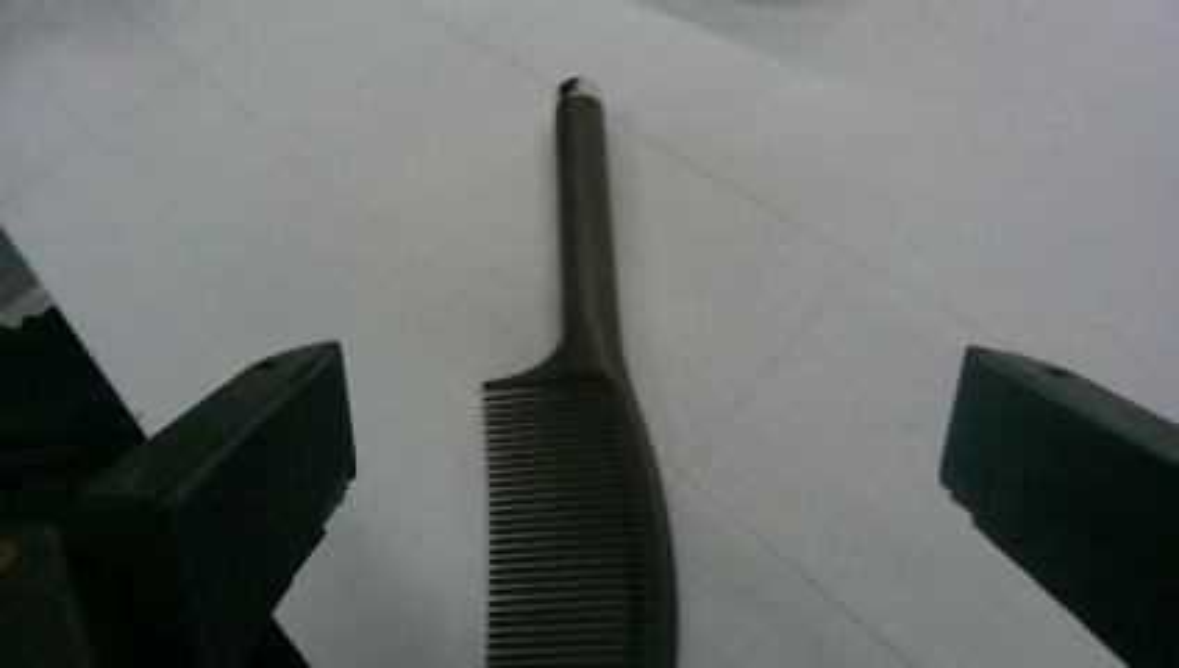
Compared with 3 cm, is the handle wider? Return a boolean.
False
How should the handle at (590, 338) be displaced, using the camera's left/right, up/down and forward/back directions, so that it sits where the comb at (582, 569) is?
Left: 0.2 cm; down: 6.4 cm; back: 2.0 cm
